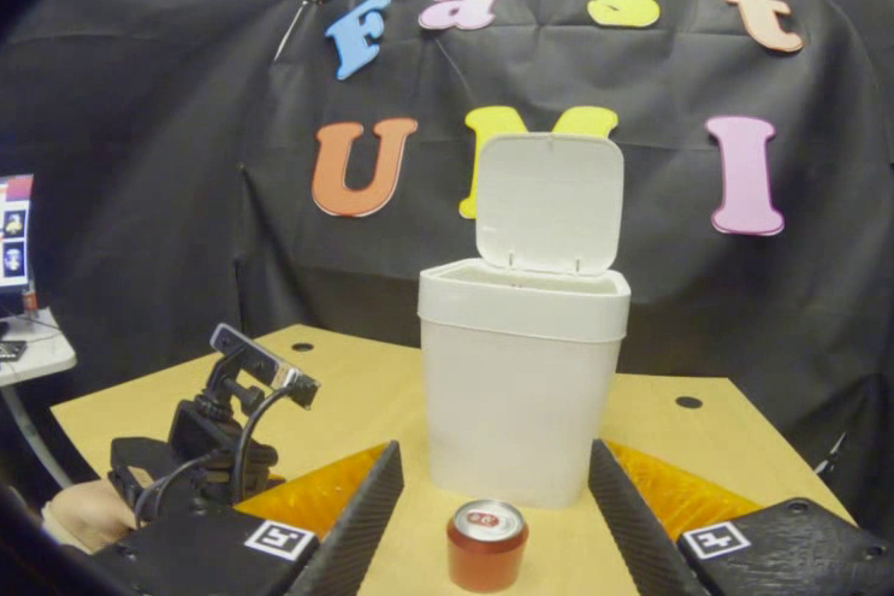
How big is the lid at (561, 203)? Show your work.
Physical size ≈ 19.6 cm
Edges: (477, 203), (621, 203)
Size in the image = 621 − 477 = 144 px
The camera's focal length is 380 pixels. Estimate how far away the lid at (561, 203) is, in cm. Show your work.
Distance = focal length × physical size ÷ size in the image = 380 × 19.6 ÷ 144 = 51.7 cm
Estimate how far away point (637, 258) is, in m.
0.794
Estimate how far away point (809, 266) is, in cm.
65.9
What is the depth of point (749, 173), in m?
0.672
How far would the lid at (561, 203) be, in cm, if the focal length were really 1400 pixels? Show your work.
Distance = focal length × physical size ÷ size in the image = 1400 × 19.6 ÷ 144 = 190.6 cm
